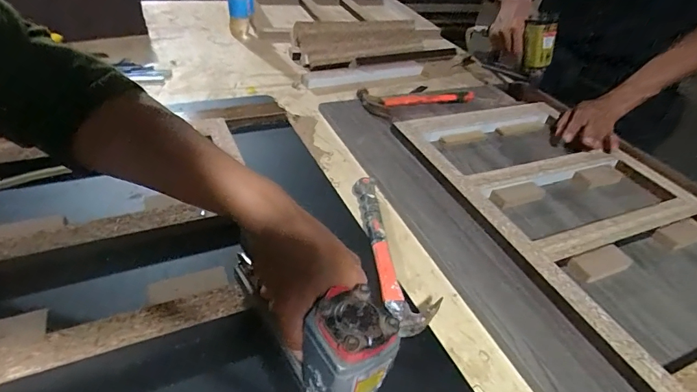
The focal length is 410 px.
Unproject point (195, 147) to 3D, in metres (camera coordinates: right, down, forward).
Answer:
(-0.109, -0.035, 0.288)

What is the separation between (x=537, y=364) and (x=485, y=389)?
68 mm

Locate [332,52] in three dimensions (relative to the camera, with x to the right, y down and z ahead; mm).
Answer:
(-38, -332, 950)

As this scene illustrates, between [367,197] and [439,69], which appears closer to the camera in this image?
[367,197]

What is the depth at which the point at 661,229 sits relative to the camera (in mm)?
615

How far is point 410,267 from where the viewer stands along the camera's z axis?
0.536 m

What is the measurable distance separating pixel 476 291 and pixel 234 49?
2.773 ft

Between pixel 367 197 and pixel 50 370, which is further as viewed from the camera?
pixel 367 197

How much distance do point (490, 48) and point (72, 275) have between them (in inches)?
37.60

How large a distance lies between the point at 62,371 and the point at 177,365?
0.093m

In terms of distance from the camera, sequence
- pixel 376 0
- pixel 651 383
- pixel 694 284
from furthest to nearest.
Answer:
pixel 376 0 → pixel 694 284 → pixel 651 383

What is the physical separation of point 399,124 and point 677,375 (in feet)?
1.724

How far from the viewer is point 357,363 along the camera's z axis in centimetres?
24.0

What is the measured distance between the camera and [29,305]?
0.403 metres

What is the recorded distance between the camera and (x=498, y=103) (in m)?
0.916

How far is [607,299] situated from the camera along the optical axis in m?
0.510

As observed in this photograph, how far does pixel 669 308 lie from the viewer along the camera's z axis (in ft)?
1.702

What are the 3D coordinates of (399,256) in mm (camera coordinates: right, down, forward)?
(68, 82, 554)

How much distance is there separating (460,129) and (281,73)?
0.432 m

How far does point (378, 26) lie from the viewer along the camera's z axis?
1081 mm

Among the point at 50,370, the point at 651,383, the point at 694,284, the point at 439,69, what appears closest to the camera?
the point at 50,370

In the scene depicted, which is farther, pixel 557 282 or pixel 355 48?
pixel 355 48

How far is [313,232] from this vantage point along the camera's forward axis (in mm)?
294
